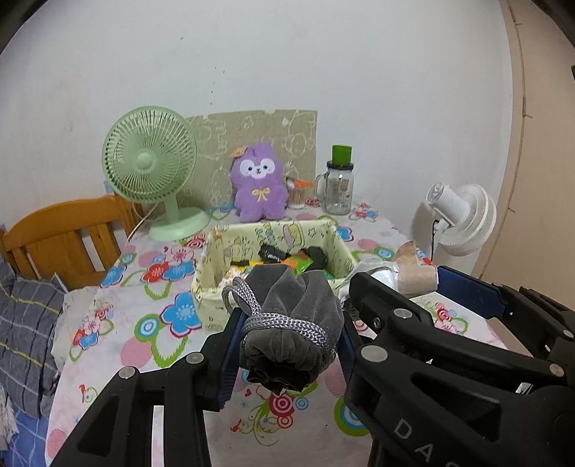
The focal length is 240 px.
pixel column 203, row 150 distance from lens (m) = 0.617
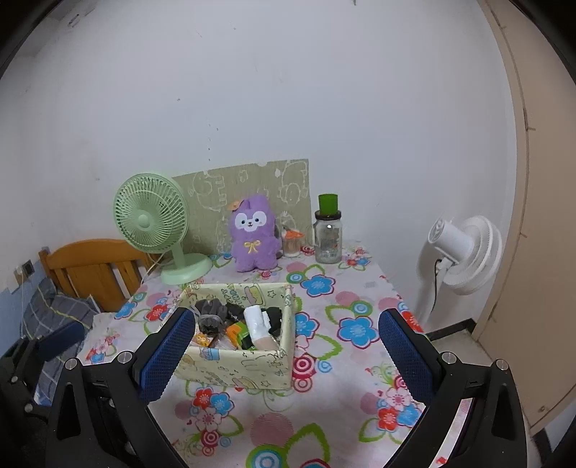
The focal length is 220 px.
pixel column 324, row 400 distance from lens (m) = 0.253
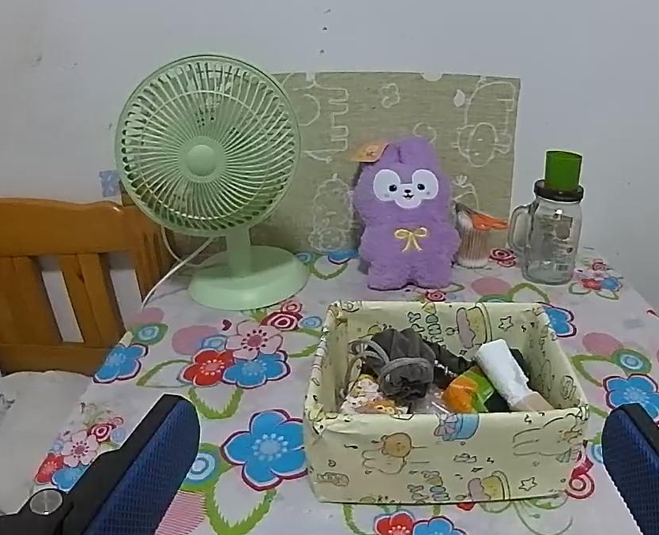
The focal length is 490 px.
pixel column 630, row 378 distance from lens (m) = 0.439
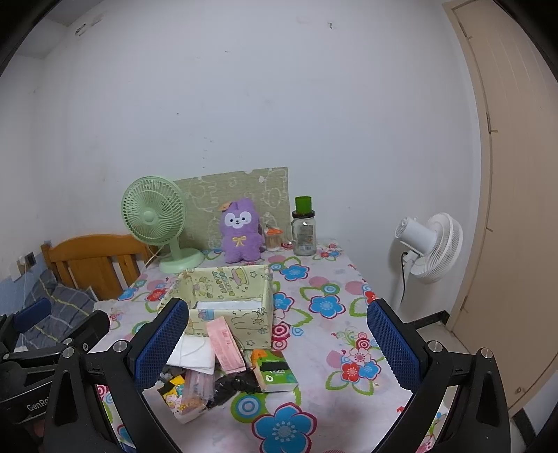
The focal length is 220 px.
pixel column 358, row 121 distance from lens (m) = 0.679
